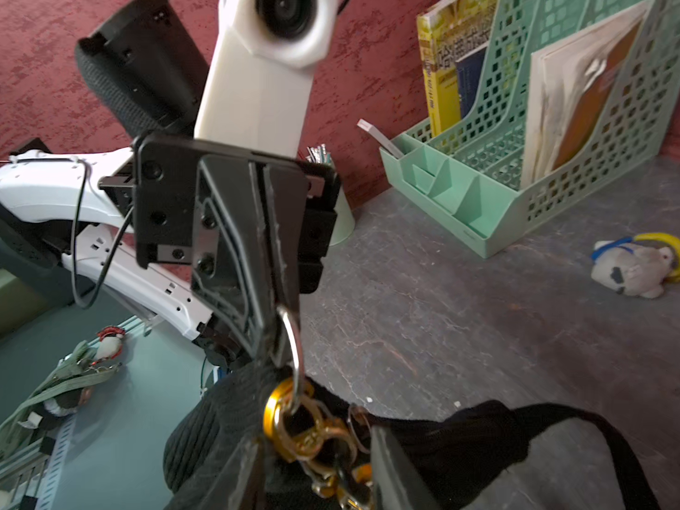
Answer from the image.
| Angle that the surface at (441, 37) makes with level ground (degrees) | 90 |
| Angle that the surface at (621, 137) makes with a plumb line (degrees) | 1 |
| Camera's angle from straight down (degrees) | 50 |
